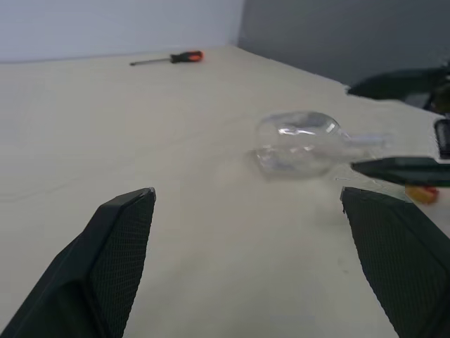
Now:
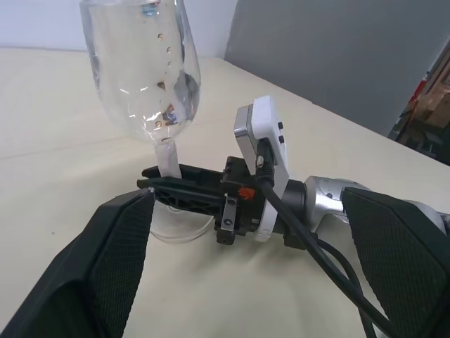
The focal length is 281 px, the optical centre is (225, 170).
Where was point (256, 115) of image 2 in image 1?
moved
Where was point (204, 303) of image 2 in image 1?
out of view
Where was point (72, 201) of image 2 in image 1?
hidden
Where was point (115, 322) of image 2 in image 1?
on the gripper
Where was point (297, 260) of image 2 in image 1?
hidden
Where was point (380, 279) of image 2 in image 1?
on the gripper
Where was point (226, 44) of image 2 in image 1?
[238, 29]
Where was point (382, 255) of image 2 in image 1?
on the gripper
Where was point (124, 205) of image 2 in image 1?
on the gripper
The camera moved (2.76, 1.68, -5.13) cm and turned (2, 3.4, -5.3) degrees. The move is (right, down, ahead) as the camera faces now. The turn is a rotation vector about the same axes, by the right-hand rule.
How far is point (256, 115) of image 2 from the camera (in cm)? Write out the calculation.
Same point in image 1: it moved, so can't triangulate
Depth by eye ≈ 17.7 cm
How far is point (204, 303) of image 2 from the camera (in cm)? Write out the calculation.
Same point in image 1: out of view, so can't triangulate
Depth by eye ≈ 20.6 cm
